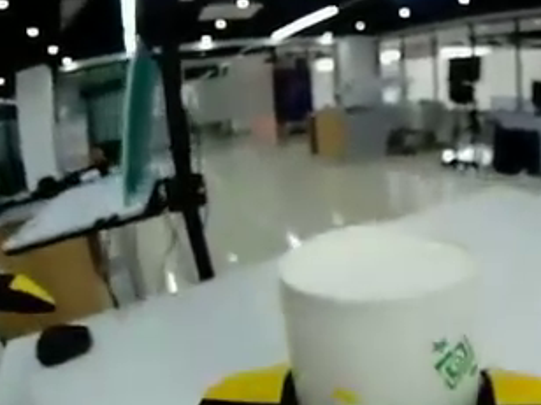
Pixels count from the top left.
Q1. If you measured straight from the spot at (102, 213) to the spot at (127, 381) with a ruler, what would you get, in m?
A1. 0.253 meters

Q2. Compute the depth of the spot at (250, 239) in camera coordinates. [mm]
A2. 3076 millimeters

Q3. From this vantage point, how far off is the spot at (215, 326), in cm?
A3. 48.1 centimeters

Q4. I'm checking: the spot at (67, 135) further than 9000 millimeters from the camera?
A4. no

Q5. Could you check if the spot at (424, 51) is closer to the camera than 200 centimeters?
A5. no

